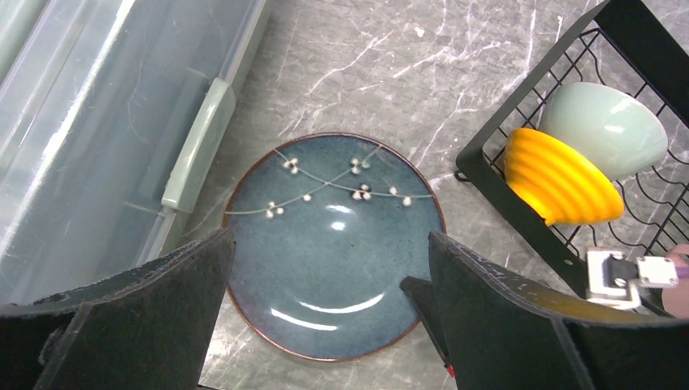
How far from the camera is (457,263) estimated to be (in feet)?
0.36

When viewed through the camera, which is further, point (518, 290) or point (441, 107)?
point (441, 107)

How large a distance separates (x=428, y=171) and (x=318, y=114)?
138 millimetres

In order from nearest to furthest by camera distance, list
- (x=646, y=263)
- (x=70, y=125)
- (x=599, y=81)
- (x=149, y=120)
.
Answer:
1. (x=70, y=125)
2. (x=149, y=120)
3. (x=646, y=263)
4. (x=599, y=81)

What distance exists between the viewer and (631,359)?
4.8 centimetres

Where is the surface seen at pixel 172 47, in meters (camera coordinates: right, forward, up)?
(-0.088, 0.179, 0.077)

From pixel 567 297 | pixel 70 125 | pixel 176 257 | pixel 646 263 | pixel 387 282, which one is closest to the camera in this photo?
pixel 567 297

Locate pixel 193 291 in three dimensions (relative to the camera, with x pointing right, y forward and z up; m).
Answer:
(-0.047, 0.110, -0.030)

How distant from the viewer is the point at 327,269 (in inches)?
13.65

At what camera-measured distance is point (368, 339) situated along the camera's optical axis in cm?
32.6

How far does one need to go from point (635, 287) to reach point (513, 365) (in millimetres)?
245

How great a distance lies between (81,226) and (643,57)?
0.59 meters

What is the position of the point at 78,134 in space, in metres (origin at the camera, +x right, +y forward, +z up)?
(-0.106, 0.139, 0.025)

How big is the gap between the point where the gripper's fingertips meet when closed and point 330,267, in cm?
20.4

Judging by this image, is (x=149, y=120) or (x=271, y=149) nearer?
(x=149, y=120)

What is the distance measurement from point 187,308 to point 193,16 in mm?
163

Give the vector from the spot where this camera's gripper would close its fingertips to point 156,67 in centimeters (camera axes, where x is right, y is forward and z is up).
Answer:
(-8.6, 2.1, 8.1)

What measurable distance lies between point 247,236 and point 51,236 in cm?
19.9

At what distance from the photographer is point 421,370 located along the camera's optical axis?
36.7cm

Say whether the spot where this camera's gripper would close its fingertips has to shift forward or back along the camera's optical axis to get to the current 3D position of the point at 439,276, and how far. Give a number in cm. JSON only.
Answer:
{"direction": "back", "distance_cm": 1.8}

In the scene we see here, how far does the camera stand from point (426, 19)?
42.0cm

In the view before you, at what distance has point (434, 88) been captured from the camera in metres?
0.41

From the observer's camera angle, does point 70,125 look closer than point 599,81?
Yes

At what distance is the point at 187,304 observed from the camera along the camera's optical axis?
10.5 cm

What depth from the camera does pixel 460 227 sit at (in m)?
0.40

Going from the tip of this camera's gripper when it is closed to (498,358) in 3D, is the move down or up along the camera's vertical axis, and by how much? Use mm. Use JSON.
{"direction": "down", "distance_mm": 20}

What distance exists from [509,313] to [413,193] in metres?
0.28
